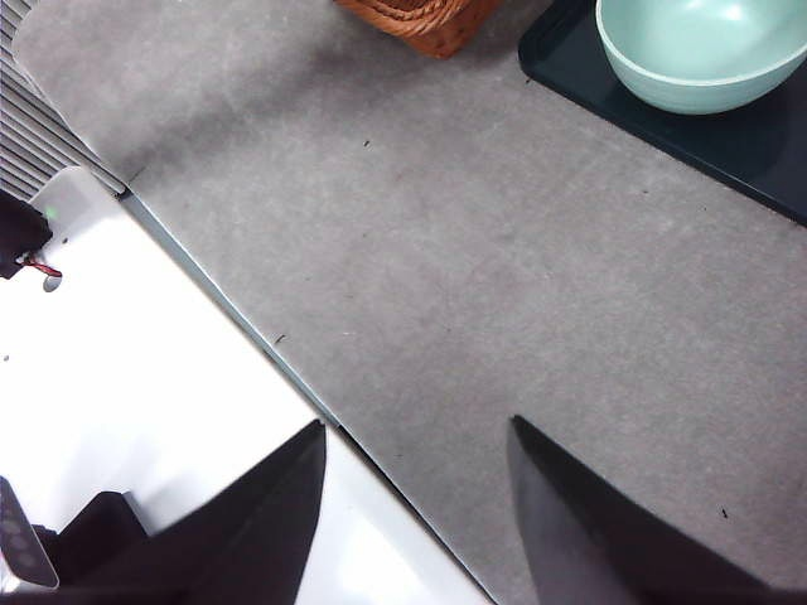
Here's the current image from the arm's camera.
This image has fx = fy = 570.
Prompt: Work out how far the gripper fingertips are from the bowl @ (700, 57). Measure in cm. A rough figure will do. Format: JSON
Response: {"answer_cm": 35}

